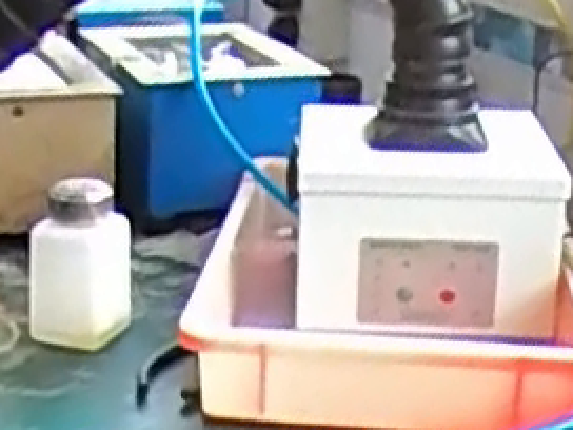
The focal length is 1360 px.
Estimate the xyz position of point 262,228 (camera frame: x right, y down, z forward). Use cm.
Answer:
(-1.9, 1.1, 106.3)

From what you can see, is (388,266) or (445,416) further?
(388,266)

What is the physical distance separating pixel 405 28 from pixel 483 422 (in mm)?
277

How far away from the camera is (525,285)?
0.877 m

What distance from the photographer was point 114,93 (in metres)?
1.045

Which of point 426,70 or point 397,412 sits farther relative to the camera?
point 426,70

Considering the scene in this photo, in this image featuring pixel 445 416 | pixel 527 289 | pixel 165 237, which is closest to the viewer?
pixel 445 416

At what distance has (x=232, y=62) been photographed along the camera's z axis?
1.165 meters

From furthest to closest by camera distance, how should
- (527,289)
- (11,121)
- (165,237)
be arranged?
(165,237)
(11,121)
(527,289)

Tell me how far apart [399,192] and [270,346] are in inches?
6.12

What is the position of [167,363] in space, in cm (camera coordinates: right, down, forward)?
(-7.5, 9.3, 85.6)

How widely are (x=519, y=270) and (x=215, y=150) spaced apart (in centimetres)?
32.6

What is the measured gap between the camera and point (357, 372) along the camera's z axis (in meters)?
0.779

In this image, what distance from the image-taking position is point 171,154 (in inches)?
42.54

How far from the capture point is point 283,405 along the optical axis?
78.9cm

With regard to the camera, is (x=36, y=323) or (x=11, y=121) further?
(x=11, y=121)

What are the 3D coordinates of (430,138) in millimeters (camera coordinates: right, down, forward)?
(97, -52, 914)

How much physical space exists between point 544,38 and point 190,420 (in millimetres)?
477

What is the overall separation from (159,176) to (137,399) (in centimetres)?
26.7

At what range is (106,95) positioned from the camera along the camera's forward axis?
1.038 metres

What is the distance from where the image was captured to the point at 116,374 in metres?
0.860

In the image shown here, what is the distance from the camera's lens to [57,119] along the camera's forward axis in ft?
3.366

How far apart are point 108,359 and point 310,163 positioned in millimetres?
182
